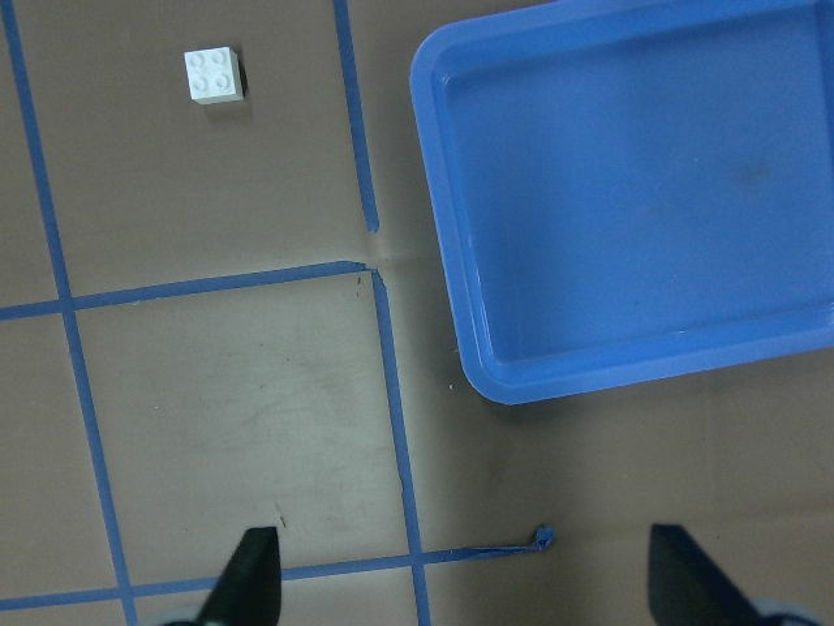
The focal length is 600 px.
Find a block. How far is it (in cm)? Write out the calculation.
Pixel: (214, 76)
Endpoints: (188, 80), (239, 72)
Apparent size = √((239 − 188)² + (80 − 72)²) = 52 px
True size ≈ 3.6 cm
Distance from the camera = focal length × true size / apparent size = 600 × 3.6 / 52 = 41.5 cm
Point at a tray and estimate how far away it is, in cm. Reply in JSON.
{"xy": [624, 196], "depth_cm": 44.5}
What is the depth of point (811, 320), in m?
0.44
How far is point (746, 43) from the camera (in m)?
0.43
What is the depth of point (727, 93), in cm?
43.4
